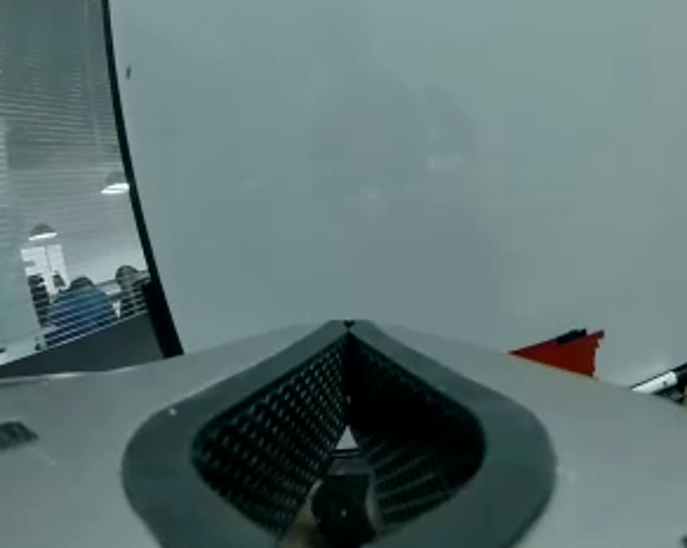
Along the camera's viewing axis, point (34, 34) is 85 cm out.
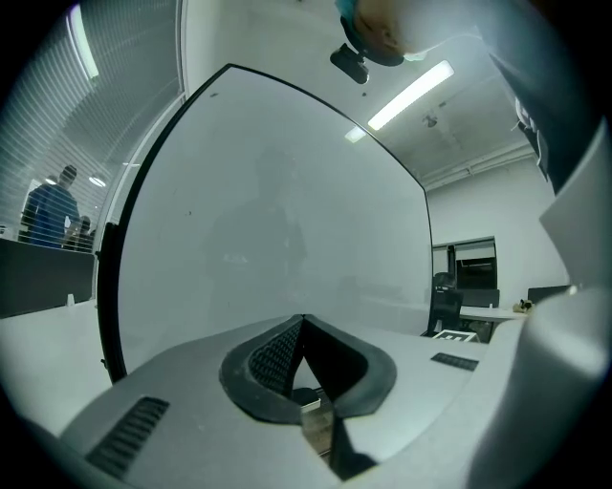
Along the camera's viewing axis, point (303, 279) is 24 cm out.
